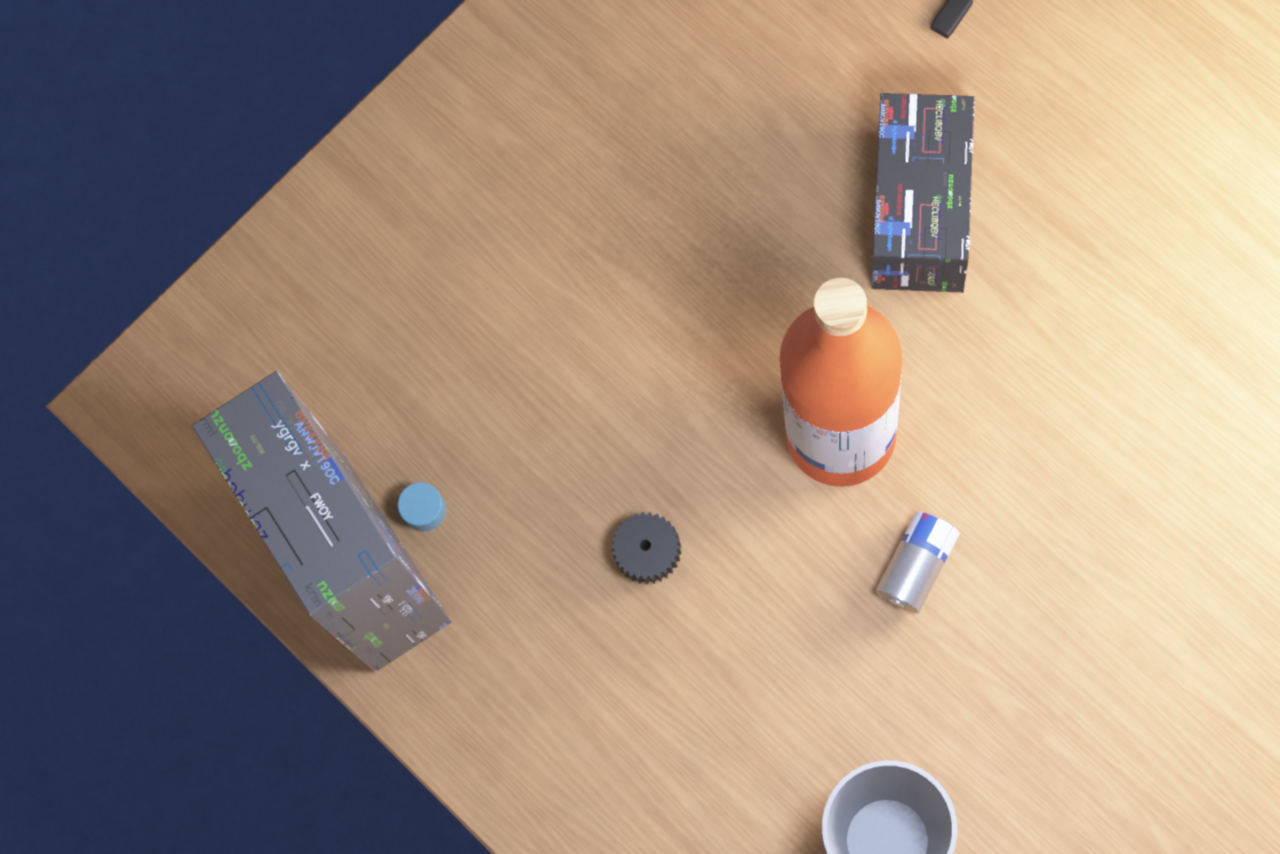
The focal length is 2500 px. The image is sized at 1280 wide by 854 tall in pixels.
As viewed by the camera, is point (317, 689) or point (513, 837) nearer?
point (513, 837)

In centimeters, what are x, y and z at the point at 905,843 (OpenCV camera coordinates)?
(17.5, 27.5, 165.0)

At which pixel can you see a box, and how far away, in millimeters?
(923,192), 1689 millimeters

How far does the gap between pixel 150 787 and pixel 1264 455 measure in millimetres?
1251

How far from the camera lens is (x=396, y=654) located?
170.2 centimetres

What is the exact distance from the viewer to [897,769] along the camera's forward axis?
5.201 ft

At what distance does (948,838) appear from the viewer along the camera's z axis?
157.5 centimetres

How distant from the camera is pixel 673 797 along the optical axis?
1674 millimetres

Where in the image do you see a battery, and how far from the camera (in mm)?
[917,562], 1667 mm

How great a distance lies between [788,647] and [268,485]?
38.6 cm

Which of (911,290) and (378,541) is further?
(911,290)

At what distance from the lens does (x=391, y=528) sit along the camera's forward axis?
1730 millimetres

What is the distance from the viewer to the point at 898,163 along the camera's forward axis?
66.75 inches

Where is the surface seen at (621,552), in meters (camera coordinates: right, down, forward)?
(-0.013, 0.085, 1.698)

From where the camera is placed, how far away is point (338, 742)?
2.484 meters

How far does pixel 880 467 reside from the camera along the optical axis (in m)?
1.708

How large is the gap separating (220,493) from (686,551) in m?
0.330

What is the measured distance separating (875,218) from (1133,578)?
29.9 centimetres

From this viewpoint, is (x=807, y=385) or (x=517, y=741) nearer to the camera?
(x=807, y=385)
